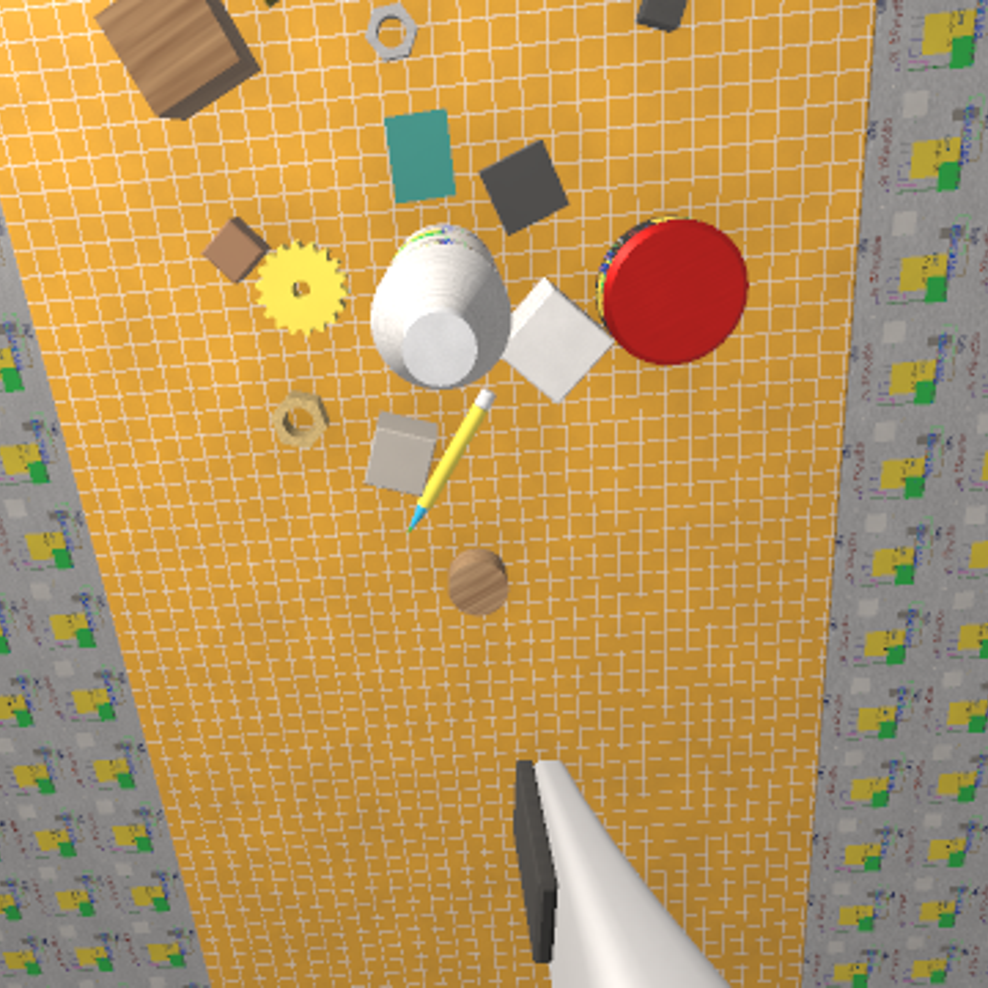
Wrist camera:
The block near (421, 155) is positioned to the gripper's right.
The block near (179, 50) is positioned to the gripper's left.
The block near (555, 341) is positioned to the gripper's right.
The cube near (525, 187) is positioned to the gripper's right.
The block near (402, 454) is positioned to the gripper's right.
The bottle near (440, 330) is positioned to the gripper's right.
